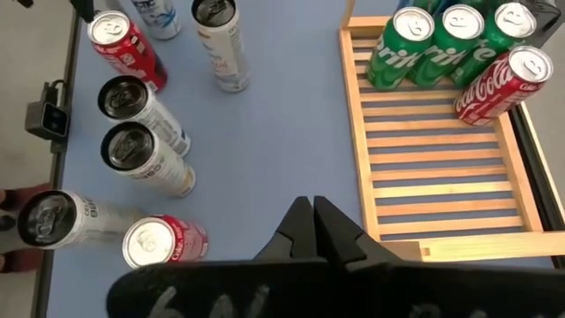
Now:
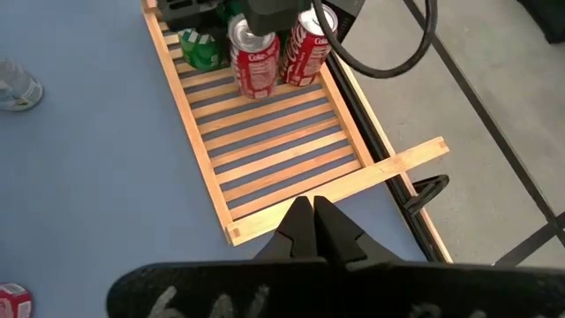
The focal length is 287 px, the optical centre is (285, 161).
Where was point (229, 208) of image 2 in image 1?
[379, 222]
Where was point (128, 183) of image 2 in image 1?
[295, 172]
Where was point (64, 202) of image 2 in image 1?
[244, 173]
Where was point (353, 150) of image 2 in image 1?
[518, 205]
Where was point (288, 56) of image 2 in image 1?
[475, 93]
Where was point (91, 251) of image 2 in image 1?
[255, 220]
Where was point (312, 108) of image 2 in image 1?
[479, 149]
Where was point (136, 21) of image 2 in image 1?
[329, 36]
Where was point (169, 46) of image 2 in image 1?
[356, 61]
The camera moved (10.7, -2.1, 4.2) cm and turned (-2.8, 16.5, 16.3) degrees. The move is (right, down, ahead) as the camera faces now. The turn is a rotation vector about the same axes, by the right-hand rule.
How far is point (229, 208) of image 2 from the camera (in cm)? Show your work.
Same point in image 1: (379, 222)
Lens distortion: small
Corrected for the turn = (379, 222) rotated by (2.8, -16.5, -16.3) degrees = (304, 189)
Disparity in x = 304 - 229 = 75 px
Pixels from centre = 304 - 285 = 19 px
Depth = (focal length * move right - pixels from centre * move ahead) / disparity = (287 * 10.7 - 19 * 4.2) / 75 = (3070.9 - 79.8) / 75 = 2991.1 / 75 = 39.9 cm
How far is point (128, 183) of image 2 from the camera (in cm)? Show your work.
Same point in image 1: (295, 172)
Lens distortion: small
Corrected for the turn = (295, 172) rotated by (2.8, -16.5, -16.3) degrees = (213, 167)
Disparity in x = 213 - 128 = 85 px
Pixels from centre = 213 - 285 = -72 px
Depth = (focal length * move right - pixels from centre * move ahead) / disparity = (287 * 10.7 - (-72) * 4.2) / 85 = (3070.9 - (-302.4)) / 85 = 3373.3 / 85 = 39.7 cm
